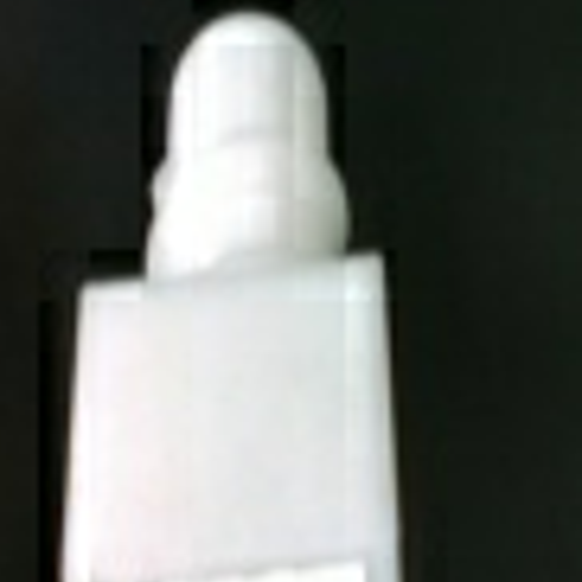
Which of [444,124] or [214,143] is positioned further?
[444,124]

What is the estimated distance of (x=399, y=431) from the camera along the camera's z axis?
0.419 feet

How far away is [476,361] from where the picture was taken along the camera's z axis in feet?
0.428

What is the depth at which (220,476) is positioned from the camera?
9.3cm

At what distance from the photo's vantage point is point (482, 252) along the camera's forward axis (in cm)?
13.6

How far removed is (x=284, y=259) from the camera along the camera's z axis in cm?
10.5

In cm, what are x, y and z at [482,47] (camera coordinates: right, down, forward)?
(2.8, -2.0, 14.8)

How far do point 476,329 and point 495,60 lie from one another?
0.089 ft

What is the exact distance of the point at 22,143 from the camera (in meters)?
0.147

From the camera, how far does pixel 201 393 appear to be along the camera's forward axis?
96 mm

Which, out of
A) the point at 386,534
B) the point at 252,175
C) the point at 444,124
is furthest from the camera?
the point at 444,124

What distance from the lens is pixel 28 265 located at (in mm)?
140

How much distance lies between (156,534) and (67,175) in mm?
61

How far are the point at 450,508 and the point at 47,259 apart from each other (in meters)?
0.058

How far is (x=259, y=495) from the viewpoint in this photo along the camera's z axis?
9.2cm

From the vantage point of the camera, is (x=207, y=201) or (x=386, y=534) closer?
(x=386, y=534)

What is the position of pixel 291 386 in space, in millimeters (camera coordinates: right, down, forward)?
(0, 5, 95)

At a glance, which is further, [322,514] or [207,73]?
[207,73]

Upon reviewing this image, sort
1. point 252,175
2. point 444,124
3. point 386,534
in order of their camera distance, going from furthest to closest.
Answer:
point 444,124 → point 252,175 → point 386,534

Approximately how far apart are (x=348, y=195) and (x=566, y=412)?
3.4cm

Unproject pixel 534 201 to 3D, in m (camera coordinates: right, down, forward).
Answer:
(0.034, -0.007, 0.138)

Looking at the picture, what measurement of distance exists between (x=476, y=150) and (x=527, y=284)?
1.5 centimetres

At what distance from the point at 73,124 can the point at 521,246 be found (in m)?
0.065
